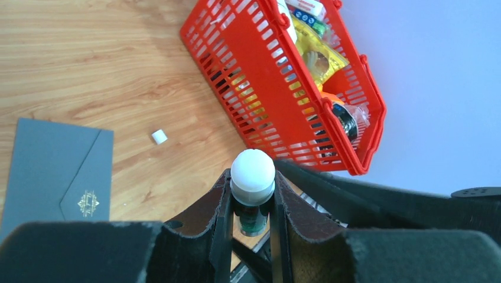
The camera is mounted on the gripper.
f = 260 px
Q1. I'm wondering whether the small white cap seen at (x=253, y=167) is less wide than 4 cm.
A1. yep

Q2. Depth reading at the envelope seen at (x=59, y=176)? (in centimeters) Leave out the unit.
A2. 33.3

